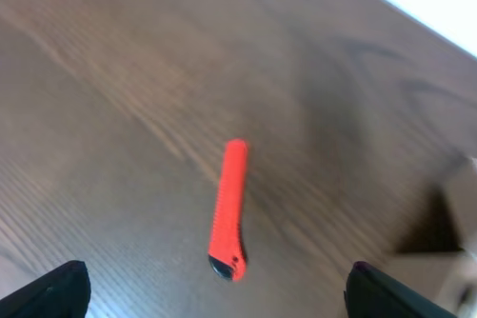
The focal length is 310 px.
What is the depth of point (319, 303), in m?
0.309
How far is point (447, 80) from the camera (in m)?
0.386
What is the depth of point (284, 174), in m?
0.342
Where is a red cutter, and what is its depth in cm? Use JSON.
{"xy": [228, 209], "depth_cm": 31.4}
